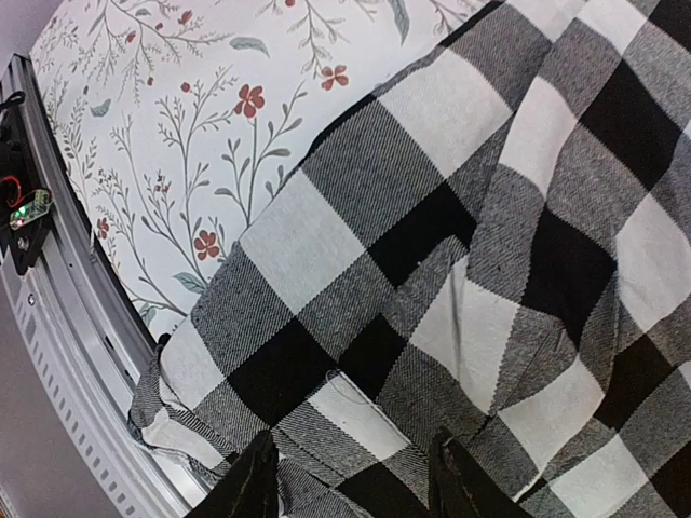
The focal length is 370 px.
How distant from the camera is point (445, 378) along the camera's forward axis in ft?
0.41

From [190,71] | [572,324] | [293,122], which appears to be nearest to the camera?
[572,324]

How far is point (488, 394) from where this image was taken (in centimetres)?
11.2

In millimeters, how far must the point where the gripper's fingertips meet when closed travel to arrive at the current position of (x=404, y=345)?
44

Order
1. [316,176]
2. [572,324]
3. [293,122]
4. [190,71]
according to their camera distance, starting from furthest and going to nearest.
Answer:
[190,71], [293,122], [316,176], [572,324]

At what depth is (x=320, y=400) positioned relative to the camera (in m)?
0.14

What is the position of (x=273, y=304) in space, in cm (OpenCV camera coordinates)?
(-2.8, 1.8, 13.9)

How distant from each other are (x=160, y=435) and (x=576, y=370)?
18.0cm

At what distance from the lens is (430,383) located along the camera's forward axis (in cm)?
12.6

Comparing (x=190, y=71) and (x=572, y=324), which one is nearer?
(x=572, y=324)

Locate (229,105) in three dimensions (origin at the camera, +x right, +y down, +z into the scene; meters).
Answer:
(-0.062, -0.080, 0.177)

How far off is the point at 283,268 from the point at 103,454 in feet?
0.72

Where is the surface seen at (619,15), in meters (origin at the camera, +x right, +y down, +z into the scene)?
(0.113, -0.101, 0.101)

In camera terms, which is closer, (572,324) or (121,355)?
(572,324)

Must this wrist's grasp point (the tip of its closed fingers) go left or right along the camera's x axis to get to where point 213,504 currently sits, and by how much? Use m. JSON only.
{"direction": "left", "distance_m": 0.028}

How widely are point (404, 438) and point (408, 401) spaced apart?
0.01 meters

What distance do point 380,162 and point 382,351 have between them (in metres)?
0.07

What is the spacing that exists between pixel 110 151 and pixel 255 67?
117mm

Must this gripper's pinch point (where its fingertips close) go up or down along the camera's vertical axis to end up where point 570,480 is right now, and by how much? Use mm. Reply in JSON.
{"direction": "down", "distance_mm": 46}

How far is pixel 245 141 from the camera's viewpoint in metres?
0.17

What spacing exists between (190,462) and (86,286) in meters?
0.14

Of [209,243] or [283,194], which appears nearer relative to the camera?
[283,194]

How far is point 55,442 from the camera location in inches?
8.81

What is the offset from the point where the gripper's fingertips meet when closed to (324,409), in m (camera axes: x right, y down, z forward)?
(-0.010, 0.007, 0.042)

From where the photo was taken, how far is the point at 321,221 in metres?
0.14

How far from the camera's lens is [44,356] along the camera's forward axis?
223 mm

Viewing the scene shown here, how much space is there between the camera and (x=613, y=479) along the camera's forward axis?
11.3 centimetres
